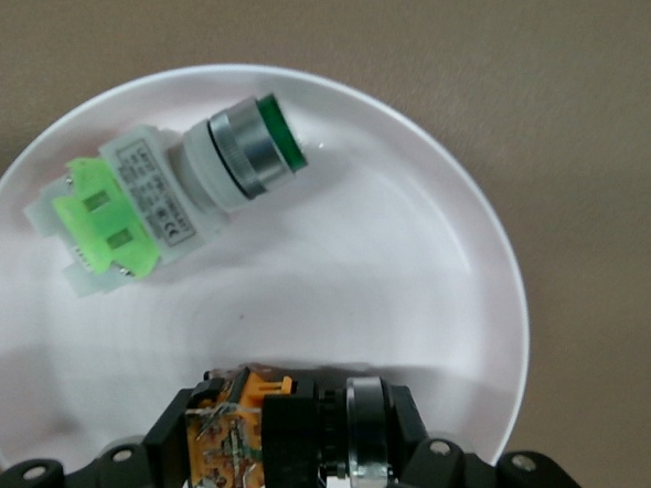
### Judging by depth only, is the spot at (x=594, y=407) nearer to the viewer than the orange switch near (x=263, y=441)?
No.

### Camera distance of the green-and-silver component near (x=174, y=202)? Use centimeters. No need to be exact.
The green-and-silver component near (x=174, y=202) sits about 12 cm away.

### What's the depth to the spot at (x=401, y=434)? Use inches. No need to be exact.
Looks like 5 in.

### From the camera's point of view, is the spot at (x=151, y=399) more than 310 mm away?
No.

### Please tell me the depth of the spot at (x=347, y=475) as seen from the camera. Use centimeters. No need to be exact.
About 13 cm from the camera.

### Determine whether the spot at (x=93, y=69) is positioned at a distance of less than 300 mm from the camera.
Yes.

